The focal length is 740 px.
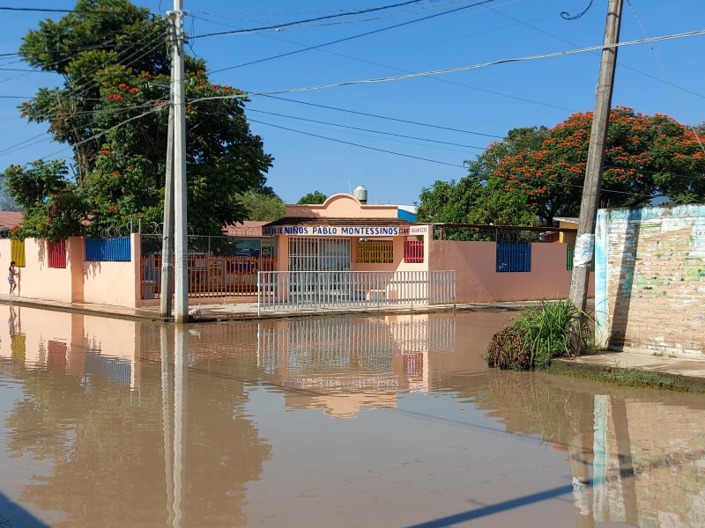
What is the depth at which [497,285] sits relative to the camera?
91.7 feet

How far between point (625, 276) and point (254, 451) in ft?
26.3

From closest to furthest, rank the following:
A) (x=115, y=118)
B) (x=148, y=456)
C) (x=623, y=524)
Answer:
(x=623, y=524)
(x=148, y=456)
(x=115, y=118)

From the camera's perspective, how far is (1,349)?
582 inches

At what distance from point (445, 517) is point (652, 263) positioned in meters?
8.32

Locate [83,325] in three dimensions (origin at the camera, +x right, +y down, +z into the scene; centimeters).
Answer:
(-719, 164, 1989)

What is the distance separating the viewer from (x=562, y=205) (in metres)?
38.6

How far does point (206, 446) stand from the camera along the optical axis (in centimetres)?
736

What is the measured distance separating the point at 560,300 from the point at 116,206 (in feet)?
56.7

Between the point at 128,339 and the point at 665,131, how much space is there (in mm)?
29497

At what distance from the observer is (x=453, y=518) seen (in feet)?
17.8

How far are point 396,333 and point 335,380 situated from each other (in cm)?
692

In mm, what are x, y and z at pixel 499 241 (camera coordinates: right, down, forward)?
(5781, -885, 29328)

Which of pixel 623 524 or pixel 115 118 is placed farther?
pixel 115 118

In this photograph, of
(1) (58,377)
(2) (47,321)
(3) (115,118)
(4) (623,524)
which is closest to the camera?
(4) (623,524)

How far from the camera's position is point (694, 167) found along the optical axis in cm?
3550

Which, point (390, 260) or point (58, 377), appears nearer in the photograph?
point (58, 377)

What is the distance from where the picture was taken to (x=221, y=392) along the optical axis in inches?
401

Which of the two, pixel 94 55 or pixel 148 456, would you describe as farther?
pixel 94 55

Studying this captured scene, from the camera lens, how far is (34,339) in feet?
54.5

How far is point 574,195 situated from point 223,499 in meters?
34.4

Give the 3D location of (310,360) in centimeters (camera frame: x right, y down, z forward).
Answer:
(-75, 173, 1336)

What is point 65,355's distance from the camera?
45.3 ft
